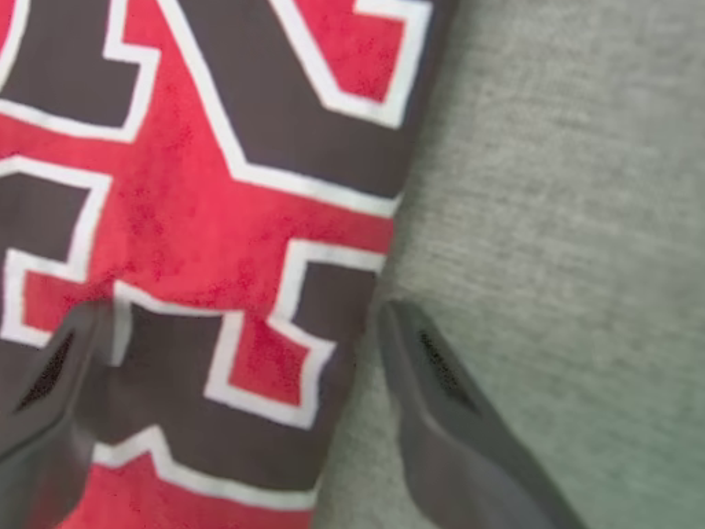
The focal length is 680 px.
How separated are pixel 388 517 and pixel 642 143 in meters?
0.07

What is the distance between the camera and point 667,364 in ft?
0.33

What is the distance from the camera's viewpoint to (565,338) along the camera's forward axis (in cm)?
10.4

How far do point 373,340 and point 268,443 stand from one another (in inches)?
1.03

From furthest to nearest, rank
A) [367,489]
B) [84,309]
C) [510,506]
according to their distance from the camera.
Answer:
[367,489] → [84,309] → [510,506]

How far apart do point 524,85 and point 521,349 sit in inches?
1.53

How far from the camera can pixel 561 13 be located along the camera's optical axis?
10.0 cm

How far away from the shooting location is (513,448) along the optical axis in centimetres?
8.2

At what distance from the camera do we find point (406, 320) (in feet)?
0.34

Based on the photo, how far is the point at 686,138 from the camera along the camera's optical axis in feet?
0.32

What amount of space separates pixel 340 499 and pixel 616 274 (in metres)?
0.06

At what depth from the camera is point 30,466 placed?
0.07 metres

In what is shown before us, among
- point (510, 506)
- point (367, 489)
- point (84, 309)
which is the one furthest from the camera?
point (367, 489)

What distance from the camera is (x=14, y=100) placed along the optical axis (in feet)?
0.34

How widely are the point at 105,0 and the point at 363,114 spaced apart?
4.7 centimetres

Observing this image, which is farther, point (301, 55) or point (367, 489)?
point (367, 489)

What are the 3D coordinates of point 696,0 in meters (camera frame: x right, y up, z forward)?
(0.044, 0.034, 0.095)

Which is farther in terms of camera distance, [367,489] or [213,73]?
[367,489]

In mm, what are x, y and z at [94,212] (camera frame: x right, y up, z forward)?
(-40, 8, 100)

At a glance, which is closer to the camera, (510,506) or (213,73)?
(510,506)

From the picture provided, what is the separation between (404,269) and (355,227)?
1.6 cm

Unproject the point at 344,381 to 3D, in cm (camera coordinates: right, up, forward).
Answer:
(-0.2, -1.8, 10.7)

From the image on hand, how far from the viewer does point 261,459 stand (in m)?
0.10
